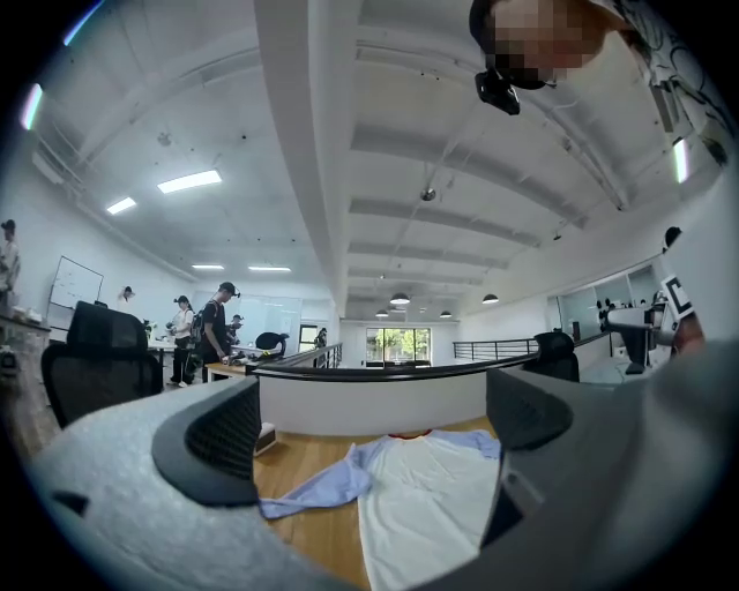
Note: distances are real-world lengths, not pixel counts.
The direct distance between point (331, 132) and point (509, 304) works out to 22.4 ft.
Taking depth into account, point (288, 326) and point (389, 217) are 13.5 ft apart.
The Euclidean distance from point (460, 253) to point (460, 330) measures 11.7 ft.
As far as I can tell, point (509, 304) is 17.4 ft from the camera.
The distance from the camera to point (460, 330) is 22.8 ft.
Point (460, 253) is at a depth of 16.8 ft.
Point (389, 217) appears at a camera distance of 11.7 ft.
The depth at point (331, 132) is 3.4 ft.
